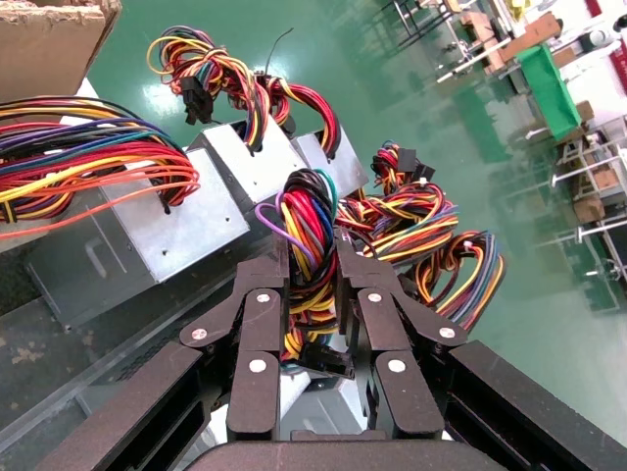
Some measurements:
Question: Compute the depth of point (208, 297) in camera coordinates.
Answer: 42.5cm

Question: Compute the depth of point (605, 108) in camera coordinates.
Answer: 616.2cm

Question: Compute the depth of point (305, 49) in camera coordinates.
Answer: 272.8cm

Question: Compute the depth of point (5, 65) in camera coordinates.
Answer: 25.5cm

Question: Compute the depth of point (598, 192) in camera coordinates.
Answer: 584.3cm

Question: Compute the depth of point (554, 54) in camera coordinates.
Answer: 574.5cm

